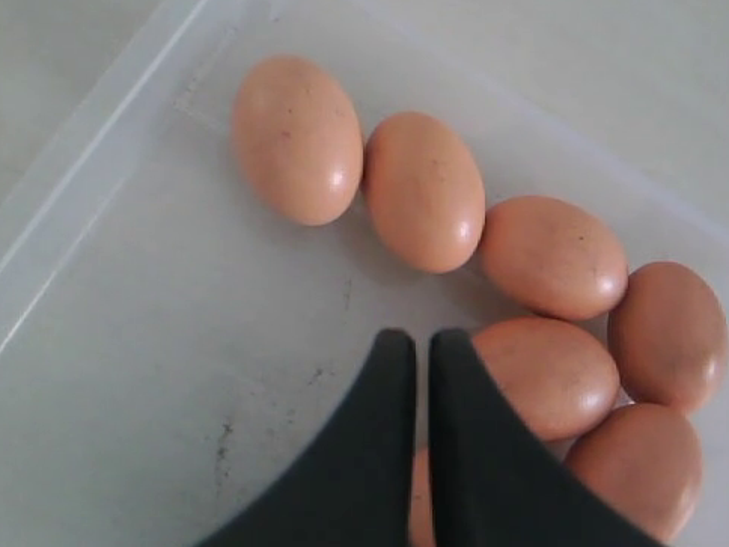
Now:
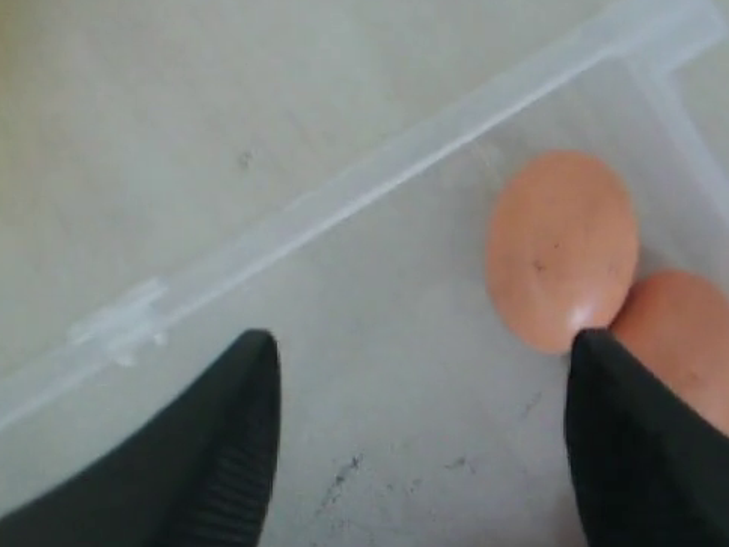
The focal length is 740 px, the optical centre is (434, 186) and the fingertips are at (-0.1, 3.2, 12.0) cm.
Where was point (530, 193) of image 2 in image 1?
[252, 89]
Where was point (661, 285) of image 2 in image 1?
[383, 126]
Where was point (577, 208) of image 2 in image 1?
[291, 81]
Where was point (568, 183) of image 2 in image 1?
[276, 70]
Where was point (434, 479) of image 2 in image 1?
[305, 401]
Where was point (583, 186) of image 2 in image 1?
[288, 66]
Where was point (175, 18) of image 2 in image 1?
out of view
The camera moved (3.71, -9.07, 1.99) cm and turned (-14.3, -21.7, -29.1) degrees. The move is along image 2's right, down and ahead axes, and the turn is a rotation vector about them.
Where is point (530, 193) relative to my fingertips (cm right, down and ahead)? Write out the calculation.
In image 1: (252, 89)
Lens distortion: small
With the camera's turn undone = (252, 89) rotated by (14.3, 21.7, 29.1) degrees = (647, -113)
Parallax in y = -113 - 193 = -306 px
Pixels from centre = -113 - 186 = -299 px
Depth = (focal length * move down - pixels from centre * move ahead) / parallax = (740 * (-9.07) - (-299) * 1.99) / (-306) = (-6711.8 - (-595.01)) / (-306) = -6116.79 / (-306) = 20.0 cm
Right of the camera = (x - centre x) * depth / focal length = (530 - 434) * 20.0 / 740 = 2.6 cm
Down from the camera = (y - centre y) * depth / focal length = (193 - 186) * 20.0 / 740 = 0.2 cm
From the fingertips = (right, down, depth) - fingertips = (2.6, 0.2, 20.0) - (-0.1, 3.2, 12.0) = (2.7, -3.0, 8.0) cm
Between the fingers? no
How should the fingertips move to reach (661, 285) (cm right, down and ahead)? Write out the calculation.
In image 1: (383, 126)
Lens distortion: small
With the camera's turn undone = (383, 126) rotated by (14.3, 21.7, 29.1) degrees = (756, -14)
Parallax in y = -14 - 285 = -299 px
Pixels from centre = -14 - 186 = -200 px
Depth = (focal length * move down - pixels from centre * move ahead) / parallax = (740 * (-9.07) - (-200) * 1.99) / (-299) = (-6711.8 - (-398)) / (-299) = -6313.8 / (-299) = 21.1 cm
Right of the camera = (x - centre x) * depth / focal length = (661 - 434) * 21.1 / 740 = 6.5 cm
Down from the camera = (y - centre y) * depth / focal length = (285 - 186) * 21.1 / 740 = 2.8 cm
From the fingertips = (right, down, depth) - fingertips = (6.5, 2.8, 21.1) - (-0.1, 3.2, 12.0) = (6.6, -0.4, 9.1) cm
Between the fingers? no
